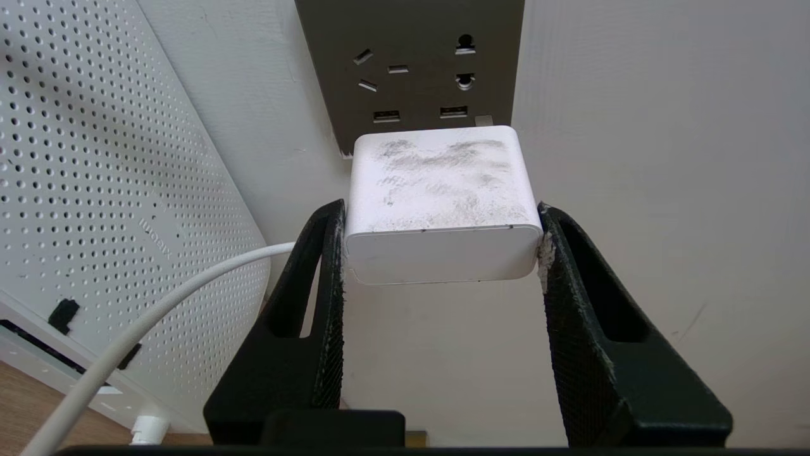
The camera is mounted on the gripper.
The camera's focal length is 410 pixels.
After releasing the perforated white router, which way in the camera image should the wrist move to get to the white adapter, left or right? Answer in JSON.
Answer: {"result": "right"}
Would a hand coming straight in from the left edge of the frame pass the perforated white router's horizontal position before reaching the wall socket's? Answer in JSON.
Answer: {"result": "yes"}
